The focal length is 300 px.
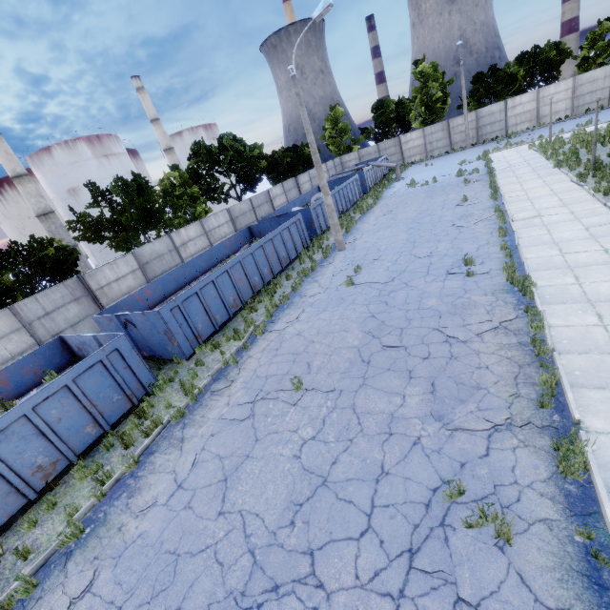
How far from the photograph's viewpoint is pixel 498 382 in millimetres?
6301

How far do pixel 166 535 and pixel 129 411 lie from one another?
4928 millimetres

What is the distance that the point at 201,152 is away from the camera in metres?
28.5

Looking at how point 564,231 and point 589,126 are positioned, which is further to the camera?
point 589,126

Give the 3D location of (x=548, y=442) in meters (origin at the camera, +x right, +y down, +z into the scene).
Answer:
(3.97, 2.25, 4.98)

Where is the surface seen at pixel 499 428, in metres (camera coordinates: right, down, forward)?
(3.48, 2.20, 5.44)

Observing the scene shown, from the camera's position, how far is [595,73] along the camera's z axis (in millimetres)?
30219

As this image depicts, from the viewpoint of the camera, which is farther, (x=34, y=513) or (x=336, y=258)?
(x=336, y=258)

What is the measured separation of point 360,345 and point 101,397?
25.0ft

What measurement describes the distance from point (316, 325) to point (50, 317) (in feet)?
39.6

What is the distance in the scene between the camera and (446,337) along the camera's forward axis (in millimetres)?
8023

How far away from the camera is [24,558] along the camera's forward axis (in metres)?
6.11

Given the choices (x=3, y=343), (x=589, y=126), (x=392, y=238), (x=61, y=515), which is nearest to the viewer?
(x=61, y=515)

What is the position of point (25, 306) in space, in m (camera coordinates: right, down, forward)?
(-11.78, 0.06, 12.84)

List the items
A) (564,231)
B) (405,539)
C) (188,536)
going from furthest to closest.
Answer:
(564,231)
(188,536)
(405,539)

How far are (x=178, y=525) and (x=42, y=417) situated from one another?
15.5 feet

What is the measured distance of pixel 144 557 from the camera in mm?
5445

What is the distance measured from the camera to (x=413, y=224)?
17469 millimetres

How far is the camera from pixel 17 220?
250 feet

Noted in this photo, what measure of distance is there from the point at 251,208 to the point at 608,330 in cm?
2393

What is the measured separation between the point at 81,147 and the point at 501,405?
56.0 meters

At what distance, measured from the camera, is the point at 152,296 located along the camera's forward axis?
48.7 feet

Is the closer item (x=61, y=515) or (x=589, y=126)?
(x=61, y=515)
